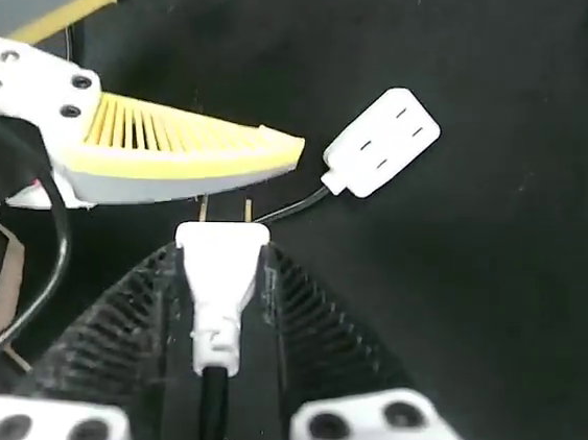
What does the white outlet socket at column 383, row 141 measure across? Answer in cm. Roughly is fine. 3
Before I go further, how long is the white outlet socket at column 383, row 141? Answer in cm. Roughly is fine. 6
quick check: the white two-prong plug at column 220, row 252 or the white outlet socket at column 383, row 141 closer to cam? white two-prong plug
